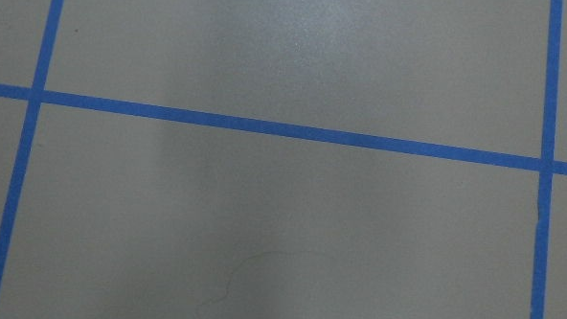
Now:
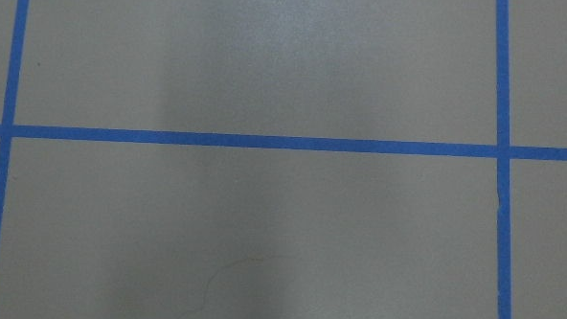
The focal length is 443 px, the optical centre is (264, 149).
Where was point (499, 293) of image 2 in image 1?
[531, 311]
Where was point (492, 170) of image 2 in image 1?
[533, 184]
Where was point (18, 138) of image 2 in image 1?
[47, 104]
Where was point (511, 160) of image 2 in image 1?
[554, 175]
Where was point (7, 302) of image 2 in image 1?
[19, 272]
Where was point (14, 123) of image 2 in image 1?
[45, 88]
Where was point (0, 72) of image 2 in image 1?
[35, 35]
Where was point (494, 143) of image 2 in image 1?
[538, 156]
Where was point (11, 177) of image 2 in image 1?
[36, 144]
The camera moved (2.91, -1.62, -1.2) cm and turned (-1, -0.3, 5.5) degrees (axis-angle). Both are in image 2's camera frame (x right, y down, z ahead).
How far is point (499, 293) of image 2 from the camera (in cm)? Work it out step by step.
In image 1: (531, 311)
Lens distortion: small
Corrected for the turn = (531, 311) rotated by (1, 0.3, -5.5) degrees = (547, 277)
Shift in x = 547 - 499 = 48 px
Pixels from centre = 547 - 264 = 283 px
Depth = (focal length * move right - pixels from centre * move ahead) / shift = (443 * 2.91 - 283 * (-1.2)) / 48 = (1289.13 - (-339.6)) / 48 = 1628.73 / 48 = 33.9 cm
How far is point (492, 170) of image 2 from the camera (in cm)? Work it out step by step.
In image 1: (533, 184)
Lens distortion: small
Corrected for the turn = (533, 184) rotated by (1, 0.3, -5.5) degrees = (538, 150)
Shift in x = 538 - 492 = 46 px
Pixels from centre = 538 - 264 = 274 px
Depth = (focal length * move right - pixels from centre * move ahead) / shift = (443 * 2.91 - 274 * (-1.2)) / 46 = (1289.13 - (-328.8)) / 46 = 1617.93 / 46 = 35.2 cm
